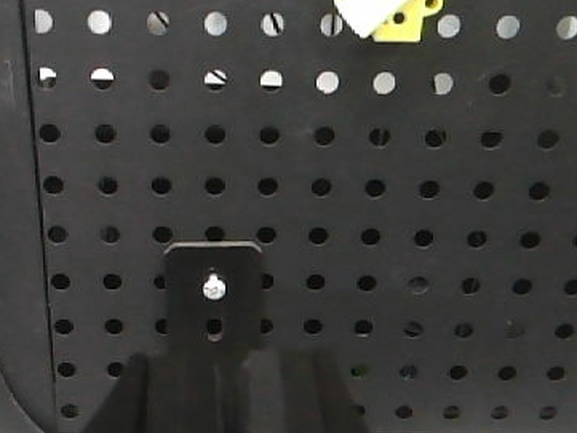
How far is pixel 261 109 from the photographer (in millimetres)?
222

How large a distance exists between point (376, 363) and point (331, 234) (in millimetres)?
48

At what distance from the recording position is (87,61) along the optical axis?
0.697ft

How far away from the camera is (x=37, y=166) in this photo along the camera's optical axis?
0.23 m

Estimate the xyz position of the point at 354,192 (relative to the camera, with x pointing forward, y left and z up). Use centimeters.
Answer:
(23.4, -1.9, 0.7)

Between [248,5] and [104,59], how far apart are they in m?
0.04

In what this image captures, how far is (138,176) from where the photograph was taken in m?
0.23

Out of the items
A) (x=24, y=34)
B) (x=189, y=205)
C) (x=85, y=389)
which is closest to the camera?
(x=24, y=34)

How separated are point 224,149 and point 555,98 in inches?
3.68

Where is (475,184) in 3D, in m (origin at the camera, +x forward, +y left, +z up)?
(0.235, -0.054, 0.009)

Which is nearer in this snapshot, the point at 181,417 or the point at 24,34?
the point at 181,417

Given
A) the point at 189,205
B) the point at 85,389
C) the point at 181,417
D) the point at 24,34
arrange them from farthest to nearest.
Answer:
the point at 85,389 → the point at 189,205 → the point at 24,34 → the point at 181,417

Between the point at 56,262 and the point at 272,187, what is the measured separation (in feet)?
0.23

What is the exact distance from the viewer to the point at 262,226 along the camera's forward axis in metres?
0.23

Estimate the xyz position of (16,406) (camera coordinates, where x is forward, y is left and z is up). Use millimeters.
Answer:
(251, 88, -62)

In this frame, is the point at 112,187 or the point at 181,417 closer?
the point at 181,417

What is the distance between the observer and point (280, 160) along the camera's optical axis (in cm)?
22.8

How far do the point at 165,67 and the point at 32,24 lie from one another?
0.04m

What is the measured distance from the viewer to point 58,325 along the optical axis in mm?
246

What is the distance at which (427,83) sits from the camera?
0.729 ft

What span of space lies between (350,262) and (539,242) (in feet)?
0.18

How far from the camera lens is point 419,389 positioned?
261 mm

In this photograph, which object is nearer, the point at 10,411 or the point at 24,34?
the point at 24,34
